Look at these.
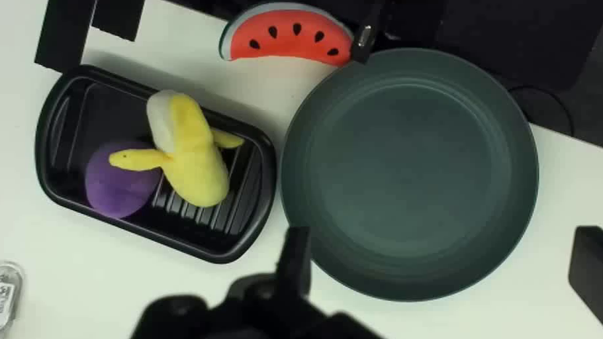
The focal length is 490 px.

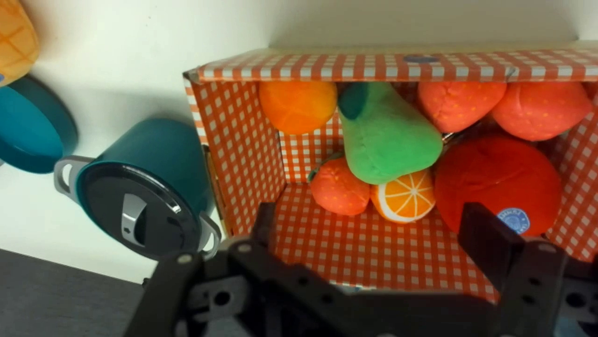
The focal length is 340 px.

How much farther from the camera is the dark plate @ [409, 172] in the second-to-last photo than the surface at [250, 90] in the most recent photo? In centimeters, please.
24.6
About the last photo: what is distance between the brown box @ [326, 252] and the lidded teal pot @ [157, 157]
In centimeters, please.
16.0
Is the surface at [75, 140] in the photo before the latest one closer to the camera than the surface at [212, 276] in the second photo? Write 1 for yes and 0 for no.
0
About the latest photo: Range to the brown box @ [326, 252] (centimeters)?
28.8
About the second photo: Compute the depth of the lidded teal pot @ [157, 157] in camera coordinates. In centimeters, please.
27.8
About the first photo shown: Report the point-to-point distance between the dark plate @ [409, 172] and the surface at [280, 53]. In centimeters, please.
17.5
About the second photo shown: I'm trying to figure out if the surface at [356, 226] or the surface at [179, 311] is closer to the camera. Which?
surface at [179, 311]
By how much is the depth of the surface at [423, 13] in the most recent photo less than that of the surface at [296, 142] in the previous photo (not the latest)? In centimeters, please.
26.1
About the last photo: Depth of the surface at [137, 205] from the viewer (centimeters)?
27.2
